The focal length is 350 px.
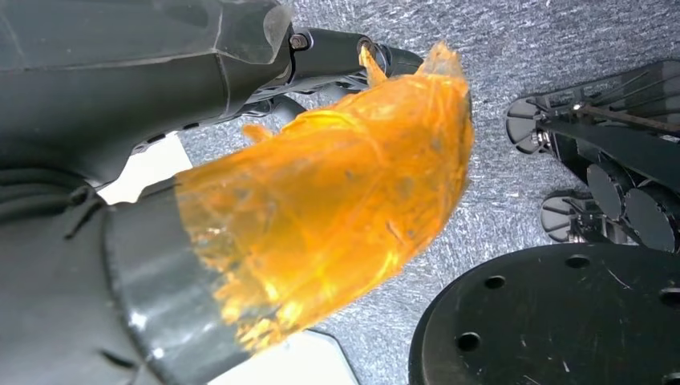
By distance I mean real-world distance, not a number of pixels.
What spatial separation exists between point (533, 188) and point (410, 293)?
0.487 m

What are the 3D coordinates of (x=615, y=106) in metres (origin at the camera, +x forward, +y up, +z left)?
(0.518, 0.127, -0.416)

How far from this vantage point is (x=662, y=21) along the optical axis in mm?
470

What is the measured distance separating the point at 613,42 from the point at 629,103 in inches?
3.67

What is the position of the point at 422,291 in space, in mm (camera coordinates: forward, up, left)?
(984, -289, -236)

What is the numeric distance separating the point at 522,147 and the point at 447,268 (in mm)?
383

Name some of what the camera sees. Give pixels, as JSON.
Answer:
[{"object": "orange wrapping", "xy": [336, 200]}]

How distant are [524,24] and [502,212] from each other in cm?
37.2

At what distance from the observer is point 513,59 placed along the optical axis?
0.591 metres

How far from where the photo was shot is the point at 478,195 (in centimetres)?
75.2

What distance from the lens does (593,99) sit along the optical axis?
525mm

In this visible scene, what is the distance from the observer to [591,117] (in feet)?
1.678

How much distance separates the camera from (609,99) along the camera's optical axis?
518mm

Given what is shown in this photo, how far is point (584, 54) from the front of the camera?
53.3 centimetres

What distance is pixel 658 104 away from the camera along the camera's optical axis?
0.499 metres
